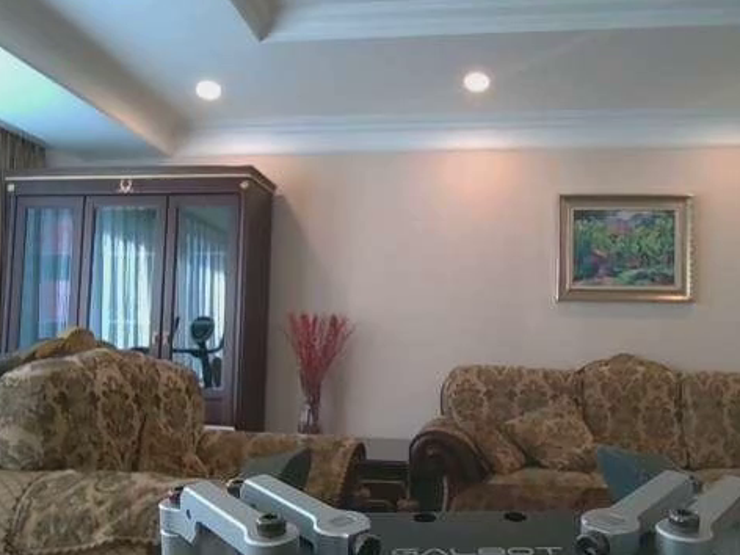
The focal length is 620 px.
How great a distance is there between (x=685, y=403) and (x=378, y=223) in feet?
6.550

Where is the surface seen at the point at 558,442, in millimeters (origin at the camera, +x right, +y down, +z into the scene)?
(908, 796, 2853)

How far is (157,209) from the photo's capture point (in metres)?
3.567

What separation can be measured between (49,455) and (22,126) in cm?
281.3

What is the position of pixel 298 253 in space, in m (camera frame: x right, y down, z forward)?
(-0.426, -0.141, 3.821)

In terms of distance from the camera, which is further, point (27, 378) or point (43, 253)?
point (43, 253)

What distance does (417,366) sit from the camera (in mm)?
3593

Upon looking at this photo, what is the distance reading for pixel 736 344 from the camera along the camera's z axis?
327.0 cm

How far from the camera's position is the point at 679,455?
9.128 feet

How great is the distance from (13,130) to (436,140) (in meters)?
2.502

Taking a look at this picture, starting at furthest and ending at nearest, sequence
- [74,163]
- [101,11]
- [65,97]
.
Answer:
[74,163] > [65,97] > [101,11]

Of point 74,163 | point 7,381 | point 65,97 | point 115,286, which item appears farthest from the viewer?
point 74,163

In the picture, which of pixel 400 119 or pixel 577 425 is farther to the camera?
pixel 400 119

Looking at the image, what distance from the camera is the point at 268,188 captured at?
377.1cm

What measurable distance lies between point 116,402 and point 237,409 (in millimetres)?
1569

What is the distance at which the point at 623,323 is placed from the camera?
3408 millimetres

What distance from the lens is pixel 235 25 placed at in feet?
9.466

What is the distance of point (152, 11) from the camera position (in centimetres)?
281.9

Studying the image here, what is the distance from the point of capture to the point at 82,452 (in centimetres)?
163.7

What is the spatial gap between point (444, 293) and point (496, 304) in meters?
0.310

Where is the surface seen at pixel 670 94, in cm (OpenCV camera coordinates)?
(163.8, -99.9, 328.7)

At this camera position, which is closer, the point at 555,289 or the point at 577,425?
the point at 577,425

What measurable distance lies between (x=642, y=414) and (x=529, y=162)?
1.586 m
